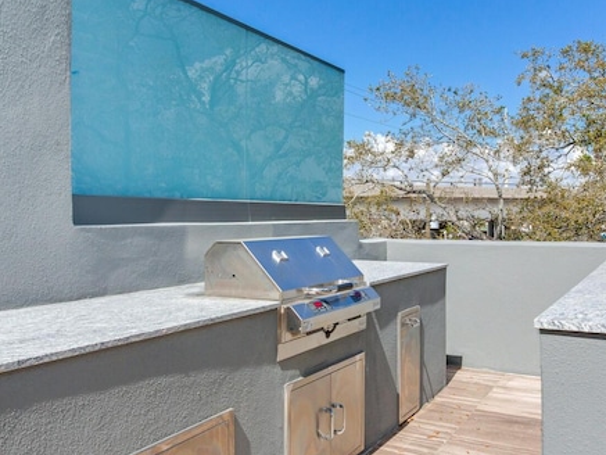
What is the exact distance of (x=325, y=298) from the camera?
2721mm

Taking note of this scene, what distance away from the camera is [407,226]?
973 cm

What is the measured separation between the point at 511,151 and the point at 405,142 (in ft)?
5.72

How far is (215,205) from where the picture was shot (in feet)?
11.9

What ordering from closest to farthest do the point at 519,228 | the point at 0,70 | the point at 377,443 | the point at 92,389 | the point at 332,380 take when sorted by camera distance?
the point at 92,389
the point at 0,70
the point at 332,380
the point at 377,443
the point at 519,228

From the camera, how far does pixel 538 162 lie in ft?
28.0

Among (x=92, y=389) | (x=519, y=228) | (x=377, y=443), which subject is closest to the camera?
(x=92, y=389)

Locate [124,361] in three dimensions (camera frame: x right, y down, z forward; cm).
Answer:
(-53, 39, 185)

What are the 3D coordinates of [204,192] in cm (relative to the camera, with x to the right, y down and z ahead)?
(-56, -20, 355)

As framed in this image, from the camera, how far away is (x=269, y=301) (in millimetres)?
2502

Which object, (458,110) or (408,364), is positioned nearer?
(408,364)

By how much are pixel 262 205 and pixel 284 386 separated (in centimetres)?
167

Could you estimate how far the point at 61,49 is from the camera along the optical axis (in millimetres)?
2512

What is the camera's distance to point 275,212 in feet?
13.6

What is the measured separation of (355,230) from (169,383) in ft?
9.74

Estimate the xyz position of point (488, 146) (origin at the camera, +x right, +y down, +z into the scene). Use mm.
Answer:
(2936, -1284, 9463)

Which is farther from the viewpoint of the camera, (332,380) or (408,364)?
(408,364)

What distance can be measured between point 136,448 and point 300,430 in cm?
96

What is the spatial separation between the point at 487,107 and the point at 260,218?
6.66 meters

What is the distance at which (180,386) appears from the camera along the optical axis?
2.06 meters

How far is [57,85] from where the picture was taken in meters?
2.49

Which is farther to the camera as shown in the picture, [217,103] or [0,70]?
[217,103]

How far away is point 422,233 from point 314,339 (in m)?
7.33
